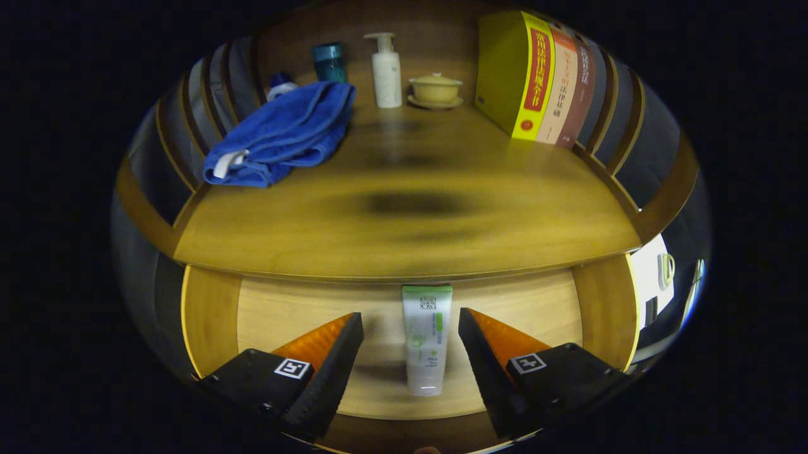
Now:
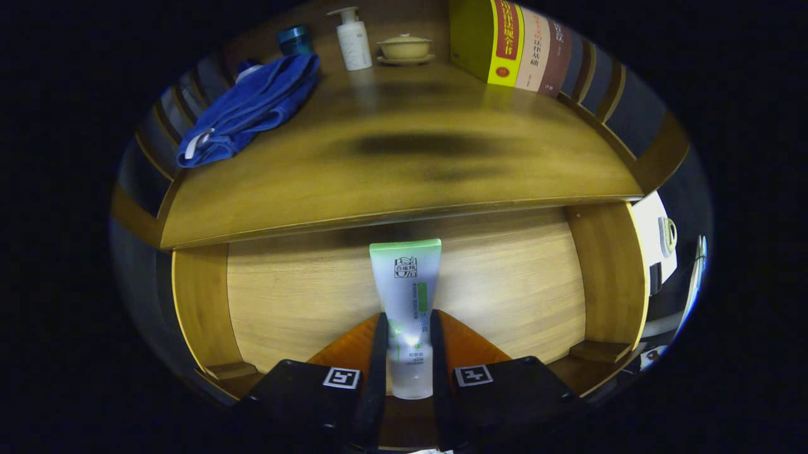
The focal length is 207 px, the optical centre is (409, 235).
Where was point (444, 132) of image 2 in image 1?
[469, 191]
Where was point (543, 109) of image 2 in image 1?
[557, 165]
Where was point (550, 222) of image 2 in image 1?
[555, 273]
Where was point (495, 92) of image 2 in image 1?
[516, 149]
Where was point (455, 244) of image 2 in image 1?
[466, 293]
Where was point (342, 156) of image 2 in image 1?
[375, 206]
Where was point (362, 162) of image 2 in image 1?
[394, 215]
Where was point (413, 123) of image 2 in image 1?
[441, 179]
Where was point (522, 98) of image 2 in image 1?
[540, 153]
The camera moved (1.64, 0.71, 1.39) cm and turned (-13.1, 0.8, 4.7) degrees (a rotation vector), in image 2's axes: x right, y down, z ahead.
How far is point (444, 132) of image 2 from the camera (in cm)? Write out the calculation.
Same point in image 1: (469, 191)
Lens distortion: too large to triangulate
Depth: about 13.7 cm
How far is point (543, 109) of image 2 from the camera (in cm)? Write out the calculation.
Same point in image 1: (557, 165)
Lens distortion: too large to triangulate
Depth: about 15.4 cm
